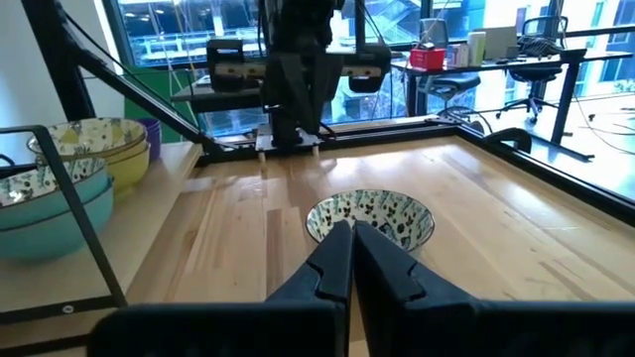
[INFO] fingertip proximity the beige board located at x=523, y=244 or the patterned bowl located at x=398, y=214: The patterned bowl
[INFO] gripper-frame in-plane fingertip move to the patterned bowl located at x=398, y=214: 70 mm right / 98 mm down
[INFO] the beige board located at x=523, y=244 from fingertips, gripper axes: 205 mm right / 129 mm down / 204 mm forward
